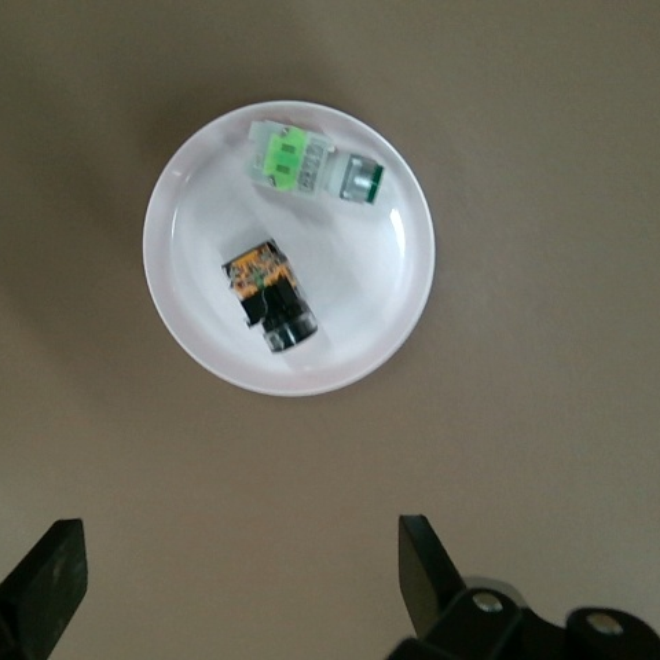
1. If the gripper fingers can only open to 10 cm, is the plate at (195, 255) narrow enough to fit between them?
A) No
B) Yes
A
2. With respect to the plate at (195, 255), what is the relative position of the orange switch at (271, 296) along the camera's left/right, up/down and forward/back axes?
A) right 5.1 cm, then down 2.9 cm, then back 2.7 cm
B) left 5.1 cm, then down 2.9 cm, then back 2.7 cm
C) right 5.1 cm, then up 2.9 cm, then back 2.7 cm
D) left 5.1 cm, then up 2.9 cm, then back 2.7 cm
A
